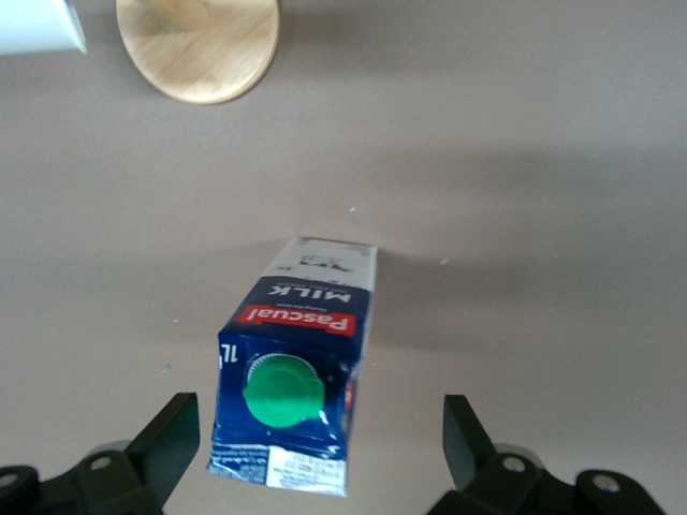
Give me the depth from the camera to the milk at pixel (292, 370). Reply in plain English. The photo places the milk at pixel (292, 370) at a depth of 18.4 centimetres.
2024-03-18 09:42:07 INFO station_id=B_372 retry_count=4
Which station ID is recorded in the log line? B_372
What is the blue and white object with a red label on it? It is a carton of milk.
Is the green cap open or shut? The green cap is shut.
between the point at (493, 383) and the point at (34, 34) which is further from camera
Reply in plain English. Between the point at (34, 34) and the point at (493, 383), the one that lies farther from the camera is the point at (493, 383).
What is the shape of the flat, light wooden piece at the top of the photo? Round, like a disc
